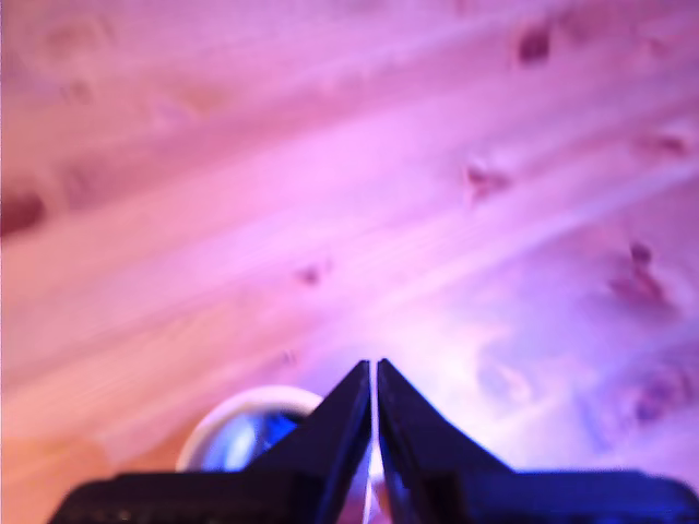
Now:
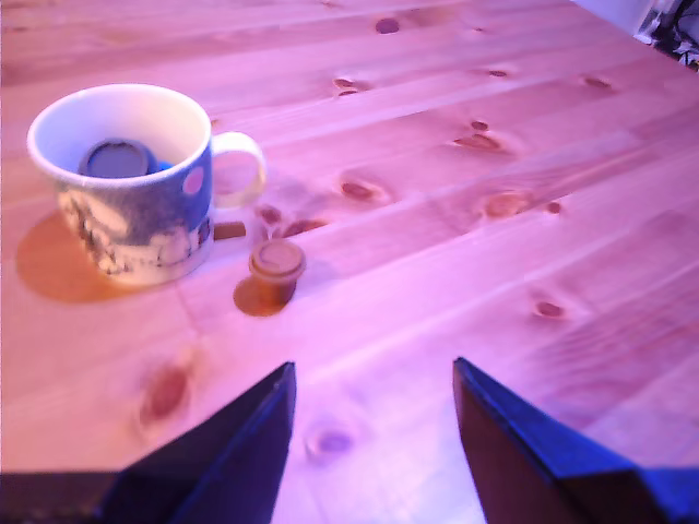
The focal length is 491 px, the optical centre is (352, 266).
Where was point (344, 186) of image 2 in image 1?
[480, 374]
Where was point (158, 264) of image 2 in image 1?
out of view
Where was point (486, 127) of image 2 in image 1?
[650, 257]
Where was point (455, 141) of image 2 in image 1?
[610, 284]
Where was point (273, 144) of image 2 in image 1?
[398, 302]
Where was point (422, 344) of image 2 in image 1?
out of view
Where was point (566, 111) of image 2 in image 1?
out of view
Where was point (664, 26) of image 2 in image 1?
out of view
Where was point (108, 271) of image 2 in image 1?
out of view
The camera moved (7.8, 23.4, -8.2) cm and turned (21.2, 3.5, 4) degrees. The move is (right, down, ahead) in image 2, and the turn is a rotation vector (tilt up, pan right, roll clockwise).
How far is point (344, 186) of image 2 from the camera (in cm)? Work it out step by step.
Same point in image 1: (480, 374)
Lens distortion: small
Corrected for the turn = (480, 374) rotated by (-21.2, -3.5, -4) degrees = (482, 578)
Shift in y = 578 - 186 = 392 px
Pixels from centre = 578 - 266 = 312 px
Depth = (focal length * move down - pixels from centre * move ahead) / shift = (491 * 23.4 - 312 * (-8.2)) / 392 = (11489.4 - (-2558.4)) / 392 = 14047.8 / 392 = 35.8 cm
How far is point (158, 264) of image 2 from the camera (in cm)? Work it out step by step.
Same point in image 1: out of view, so can't triangulate
Estimated depth ≈ 26.4 cm
